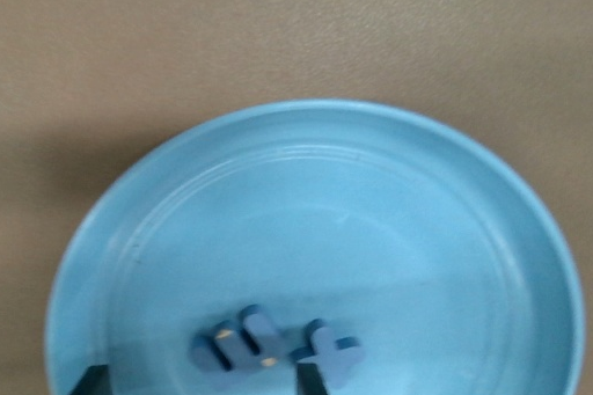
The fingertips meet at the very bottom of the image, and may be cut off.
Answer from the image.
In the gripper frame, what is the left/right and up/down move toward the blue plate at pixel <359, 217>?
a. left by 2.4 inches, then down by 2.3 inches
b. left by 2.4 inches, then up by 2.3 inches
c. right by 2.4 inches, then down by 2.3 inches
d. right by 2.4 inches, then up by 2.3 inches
d
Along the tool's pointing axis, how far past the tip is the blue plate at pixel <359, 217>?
0.6 inches
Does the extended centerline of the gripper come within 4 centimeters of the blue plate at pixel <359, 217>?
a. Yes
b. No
b
